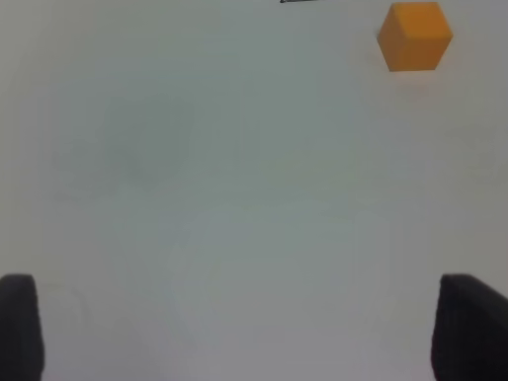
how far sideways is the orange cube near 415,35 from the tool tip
right: 14.5 cm

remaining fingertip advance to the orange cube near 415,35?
36.0 cm

